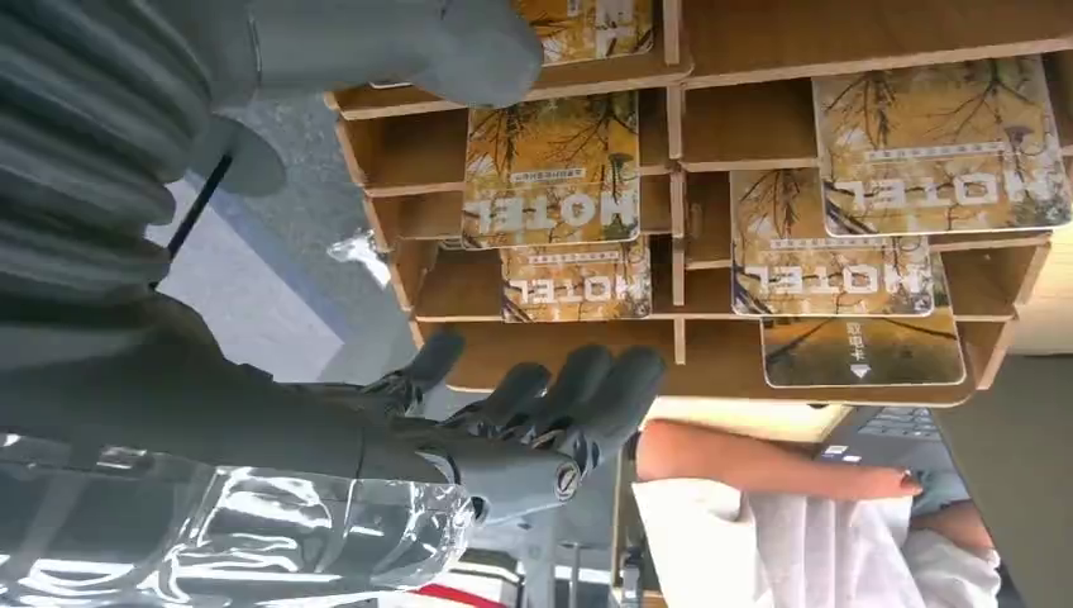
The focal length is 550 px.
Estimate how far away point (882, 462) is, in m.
0.579
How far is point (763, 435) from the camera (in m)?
0.581
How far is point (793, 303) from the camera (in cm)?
16.0
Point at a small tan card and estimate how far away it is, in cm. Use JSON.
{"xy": [578, 281], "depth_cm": 19.0}
